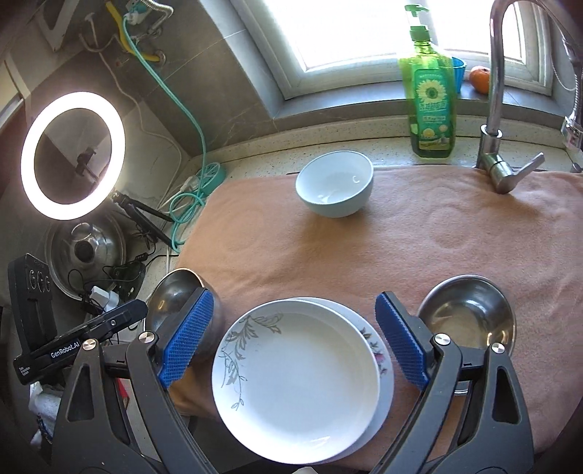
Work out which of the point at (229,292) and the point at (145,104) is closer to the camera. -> The point at (229,292)
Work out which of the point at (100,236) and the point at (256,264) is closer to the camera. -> The point at (256,264)
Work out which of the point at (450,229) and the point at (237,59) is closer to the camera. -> The point at (450,229)
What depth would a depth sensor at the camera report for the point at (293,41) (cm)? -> 39.2cm
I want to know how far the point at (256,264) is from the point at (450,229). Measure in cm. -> 27.2cm
